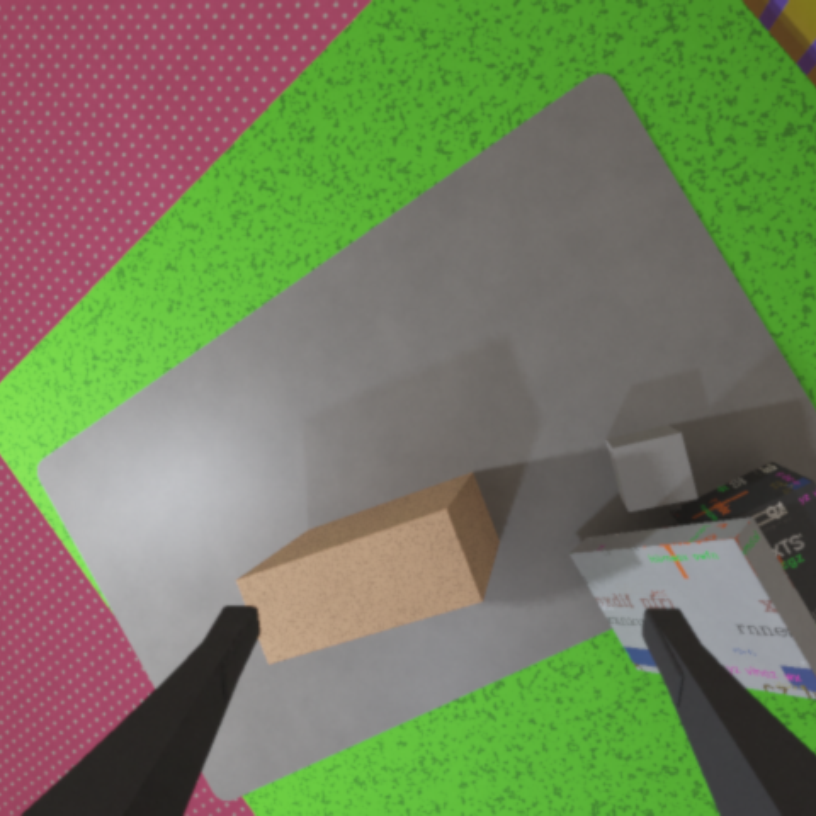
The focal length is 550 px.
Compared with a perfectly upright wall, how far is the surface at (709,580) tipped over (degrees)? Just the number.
44
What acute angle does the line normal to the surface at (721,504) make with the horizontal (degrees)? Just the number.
0
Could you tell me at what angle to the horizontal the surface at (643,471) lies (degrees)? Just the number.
0
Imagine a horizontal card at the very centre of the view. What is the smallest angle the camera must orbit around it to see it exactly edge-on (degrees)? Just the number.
74
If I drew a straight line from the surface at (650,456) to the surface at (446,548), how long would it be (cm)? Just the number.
17.0
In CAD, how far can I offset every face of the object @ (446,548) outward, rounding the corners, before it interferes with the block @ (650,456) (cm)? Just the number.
11.3
